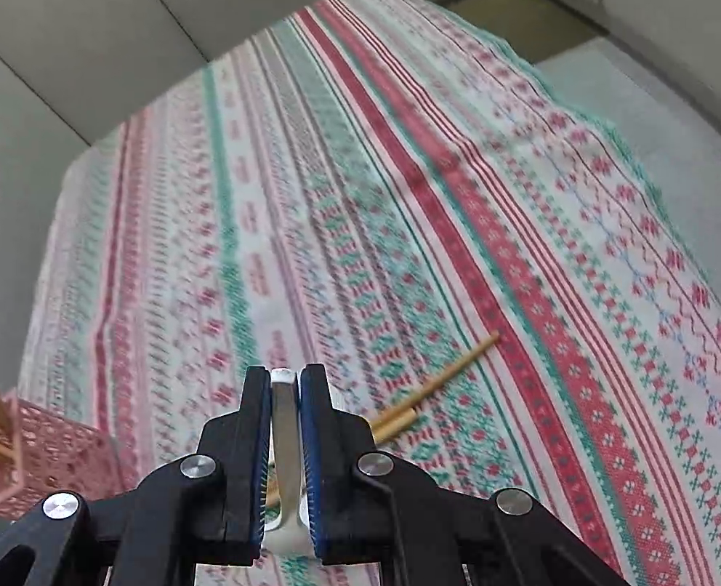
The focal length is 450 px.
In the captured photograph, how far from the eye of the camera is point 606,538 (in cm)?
18.3

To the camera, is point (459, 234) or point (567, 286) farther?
point (459, 234)

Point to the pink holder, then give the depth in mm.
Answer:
(30, 451), 217 mm

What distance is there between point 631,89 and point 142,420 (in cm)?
91.8

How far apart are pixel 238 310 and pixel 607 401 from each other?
0.857ft

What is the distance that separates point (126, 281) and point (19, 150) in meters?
0.650

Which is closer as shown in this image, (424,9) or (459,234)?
(459,234)

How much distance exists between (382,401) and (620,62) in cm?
86.3

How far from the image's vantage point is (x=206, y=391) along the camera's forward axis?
1.005ft

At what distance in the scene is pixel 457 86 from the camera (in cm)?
36.5

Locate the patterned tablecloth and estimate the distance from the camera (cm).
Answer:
[430,205], 31.4 cm

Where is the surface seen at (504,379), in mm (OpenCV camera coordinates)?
(83, 49, 245)

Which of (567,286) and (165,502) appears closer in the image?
(165,502)

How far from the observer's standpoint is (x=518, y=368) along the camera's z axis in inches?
9.60

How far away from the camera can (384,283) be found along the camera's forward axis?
29.8 centimetres

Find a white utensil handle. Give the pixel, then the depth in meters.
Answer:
(285, 438), 0.129 meters

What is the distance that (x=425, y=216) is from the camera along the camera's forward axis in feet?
1.025

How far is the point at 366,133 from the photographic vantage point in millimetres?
378

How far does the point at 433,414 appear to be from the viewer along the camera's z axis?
25.0cm

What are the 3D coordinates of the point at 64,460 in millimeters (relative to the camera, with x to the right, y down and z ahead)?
(-198, 121, 244)
